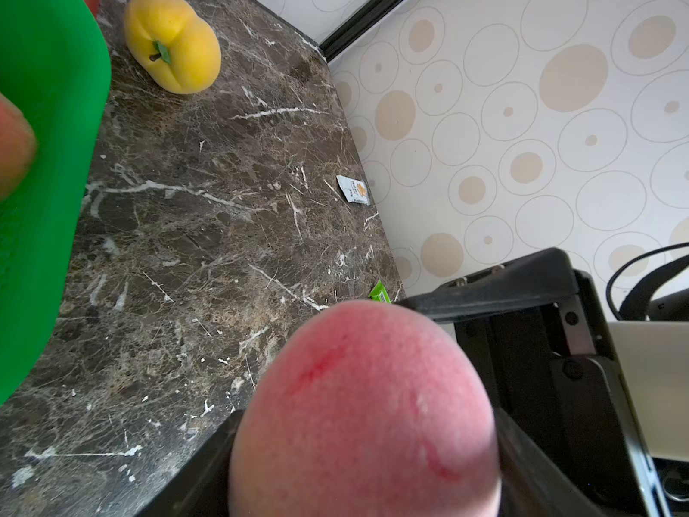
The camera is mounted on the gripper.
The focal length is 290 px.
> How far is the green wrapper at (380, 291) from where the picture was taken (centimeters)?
57.0
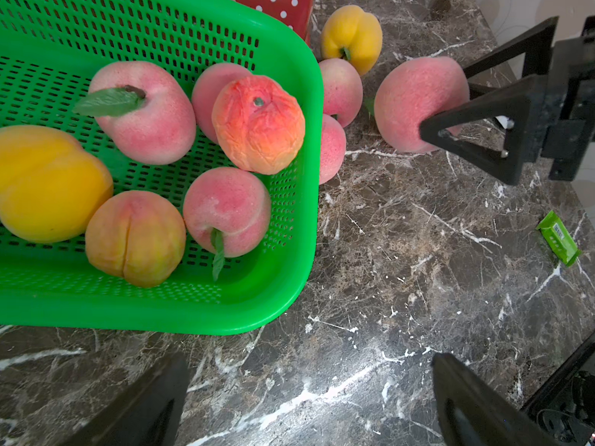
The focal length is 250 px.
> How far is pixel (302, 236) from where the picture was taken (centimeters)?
20.4
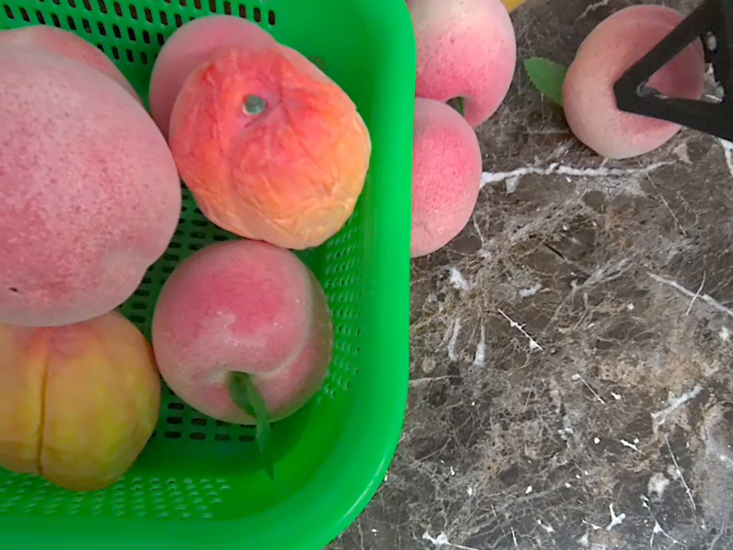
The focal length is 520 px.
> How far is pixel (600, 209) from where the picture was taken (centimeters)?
34.5
